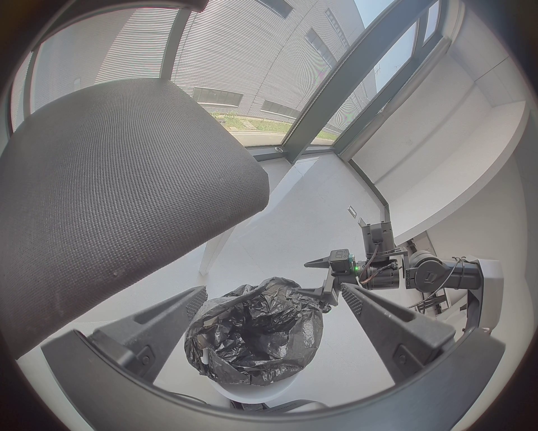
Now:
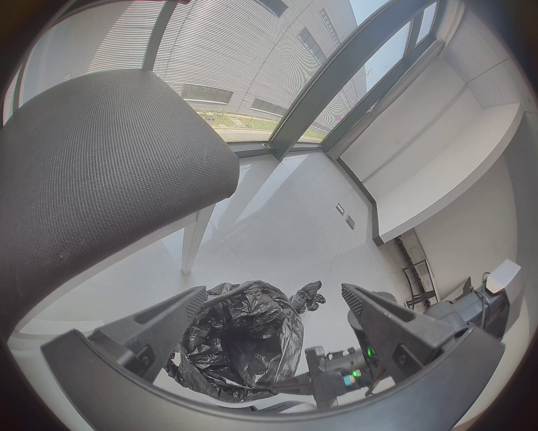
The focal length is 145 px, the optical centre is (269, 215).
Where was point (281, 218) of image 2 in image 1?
[295, 221]
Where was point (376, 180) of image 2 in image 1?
[388, 182]
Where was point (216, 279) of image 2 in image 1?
[237, 281]
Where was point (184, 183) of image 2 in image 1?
[227, 202]
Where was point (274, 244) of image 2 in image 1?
[288, 246]
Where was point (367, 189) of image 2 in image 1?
[379, 191]
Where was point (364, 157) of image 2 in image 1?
[376, 159]
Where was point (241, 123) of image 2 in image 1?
[252, 125]
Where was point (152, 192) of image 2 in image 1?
[202, 211]
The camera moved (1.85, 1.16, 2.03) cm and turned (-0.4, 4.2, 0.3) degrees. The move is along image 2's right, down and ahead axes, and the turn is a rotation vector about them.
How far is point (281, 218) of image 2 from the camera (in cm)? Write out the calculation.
Match in image 1: (295, 221)
Lens distortion: small
With the camera's turn undone = (295, 221) rotated by (0.4, -4.2, -0.3) degrees = (284, 220)
Shift in x = 284 - 281 = 3 px, too small to triangulate
Estimated depth ≈ 81.8 cm
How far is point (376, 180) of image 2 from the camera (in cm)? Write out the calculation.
Match in image 1: (388, 182)
Lens distortion: too large to triangulate
Estimated depth ≈ 220.7 cm
